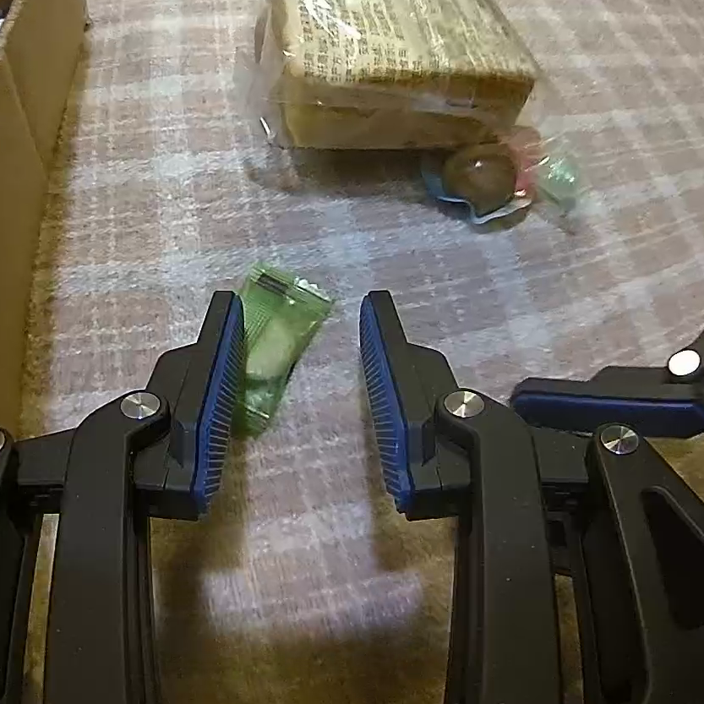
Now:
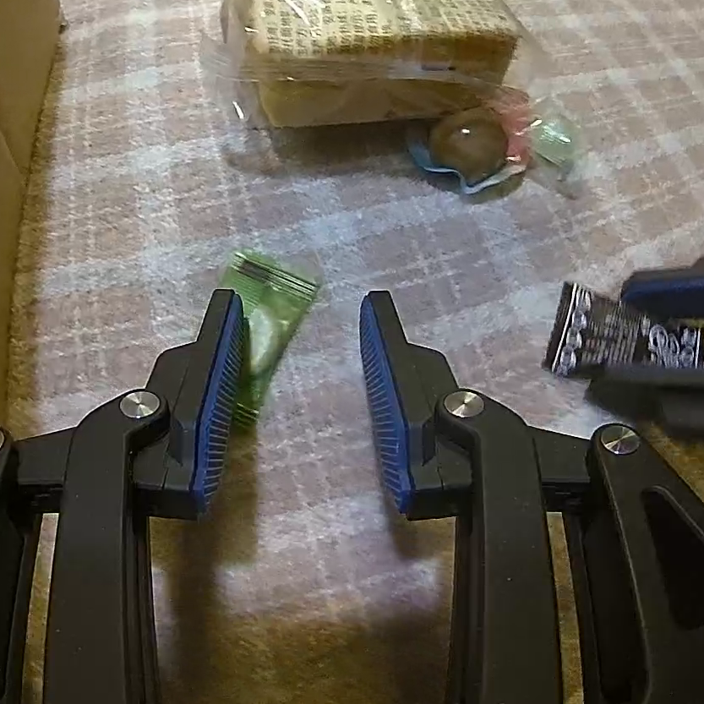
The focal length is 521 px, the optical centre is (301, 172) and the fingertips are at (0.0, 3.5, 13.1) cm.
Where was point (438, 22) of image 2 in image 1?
[464, 61]
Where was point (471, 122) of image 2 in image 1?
[484, 157]
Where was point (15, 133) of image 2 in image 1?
[41, 131]
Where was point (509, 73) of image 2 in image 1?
[523, 112]
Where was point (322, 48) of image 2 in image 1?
[355, 77]
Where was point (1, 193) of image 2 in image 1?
[26, 191]
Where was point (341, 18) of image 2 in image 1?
[375, 50]
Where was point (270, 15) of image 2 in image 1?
[308, 41]
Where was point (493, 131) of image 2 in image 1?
[505, 166]
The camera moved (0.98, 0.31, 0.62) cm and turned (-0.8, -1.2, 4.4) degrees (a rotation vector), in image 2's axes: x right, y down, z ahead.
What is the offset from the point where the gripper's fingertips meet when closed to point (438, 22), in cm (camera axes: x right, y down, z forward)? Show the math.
Same point in image 1: (464, 61)
Lens distortion: small
With the camera's turn undone = (464, 61) rotated by (0.8, 1.2, -4.4) degrees = (467, 40)
Disparity in x = 467 - 438 = 29 px
Pixels from centre = 467 - 301 = 166 px
Depth = (focal length × move right - pixels from centre × move ahead) / disparity = (521 × 0.98 - 166 × 0.62) / 29 = (510.58 - 102.92) / 29 = 407.66 / 29 = 14.1 cm
Right of the camera ≈ 3.9 cm
Down from the camera ≈ -4.3 cm
Offset = (right, down, depth) - fingertips = (3.9, -4.3, 14.1) - (0.0, 3.5, 13.1) = (3.9, -7.8, 1.0) cm
Between the fingers? no
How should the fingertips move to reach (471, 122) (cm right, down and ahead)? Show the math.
Same point in image 1: (484, 157)
Lens distortion: too large to triangulate
Depth by eye ≈ 15.4 cm
Right of the camera ≈ 5.2 cm
Down from the camera ≈ -1.5 cm
Offset = (right, down, depth) - fingertips = (5.2, -1.5, 15.4) - (0.0, 3.5, 13.1) = (5.2, -5.0, 2.3) cm
Between the fingers? no
